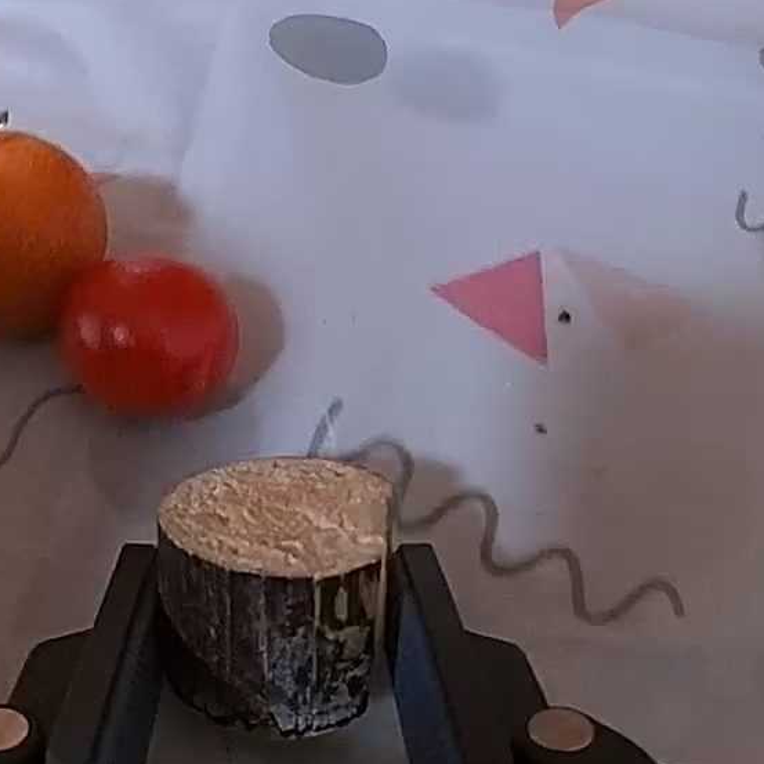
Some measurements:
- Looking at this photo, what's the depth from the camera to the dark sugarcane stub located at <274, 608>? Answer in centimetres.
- around 9.9 cm
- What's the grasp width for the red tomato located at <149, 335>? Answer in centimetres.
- around 3.1 cm
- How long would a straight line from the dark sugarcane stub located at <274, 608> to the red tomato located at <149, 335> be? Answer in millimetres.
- around 53 mm
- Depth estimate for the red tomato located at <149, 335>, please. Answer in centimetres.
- around 13.6 cm
